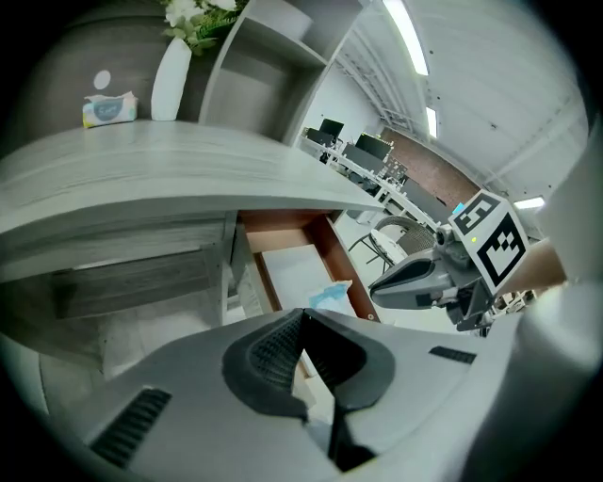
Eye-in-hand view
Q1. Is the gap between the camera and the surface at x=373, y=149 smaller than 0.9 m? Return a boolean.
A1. false

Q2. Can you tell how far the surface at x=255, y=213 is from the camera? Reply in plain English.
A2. It's 0.177 m away.

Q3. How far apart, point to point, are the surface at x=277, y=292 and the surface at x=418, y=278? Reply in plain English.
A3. Around 0.183 m, point to point.

